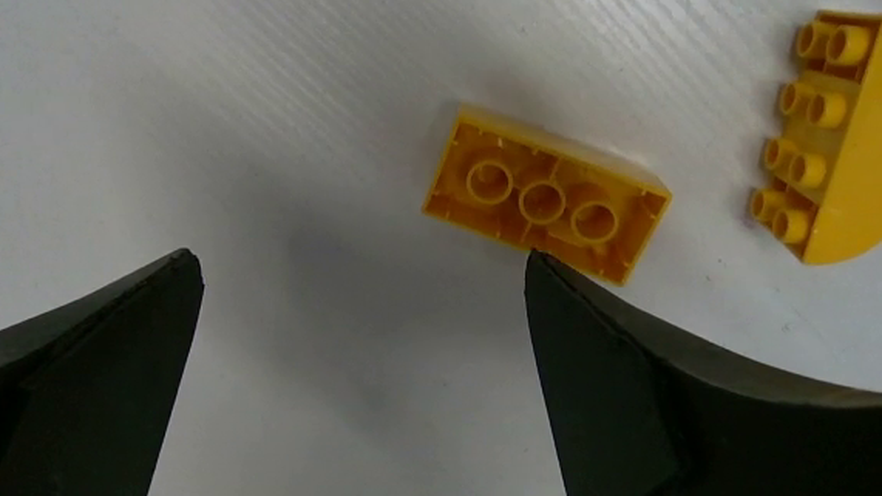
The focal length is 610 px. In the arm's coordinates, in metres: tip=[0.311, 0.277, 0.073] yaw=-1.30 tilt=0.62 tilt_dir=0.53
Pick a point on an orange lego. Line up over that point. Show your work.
Orange lego: pixel (519, 184)
Where the gripper would land: (399, 197)
Offset right in the image ≈ 0.039 m
Offset up in the image ≈ 0.012 m
Image right, in the arm's axes = (cos(yaw), sin(yaw)) = (cos(-1.30), sin(-1.30)) = (0.267, -0.964)
Image up, in the arm's axes = (-sin(yaw), cos(yaw)) = (0.964, 0.267)
Move = offset right × image right + offset up × image up = 0.039 × (0.267, -0.964) + 0.012 × (0.964, 0.267) = (0.022, -0.034) m
Target = tip + move = (0.311, 0.277) + (0.022, -0.034) = (0.333, 0.243) m
Length of the move = √(0.022² + (-0.034)²) = 0.040 m
Lined up already (within 0.02 m)? 0.040 ≥ 0.02, so no
